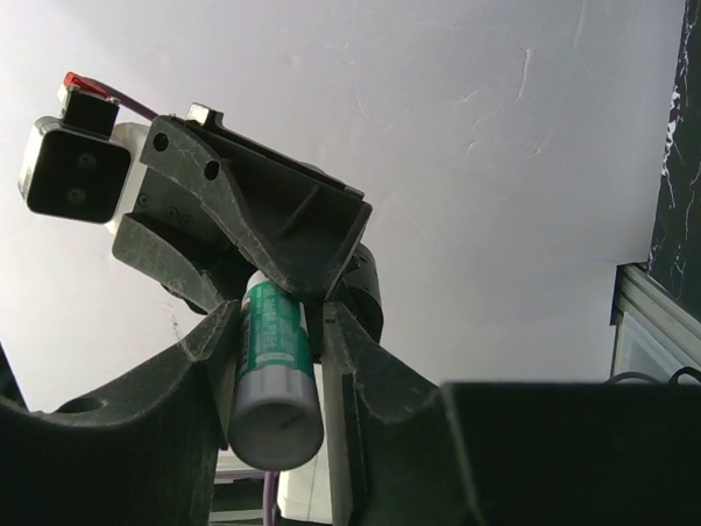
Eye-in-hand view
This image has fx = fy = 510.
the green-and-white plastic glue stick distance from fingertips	0.03 m
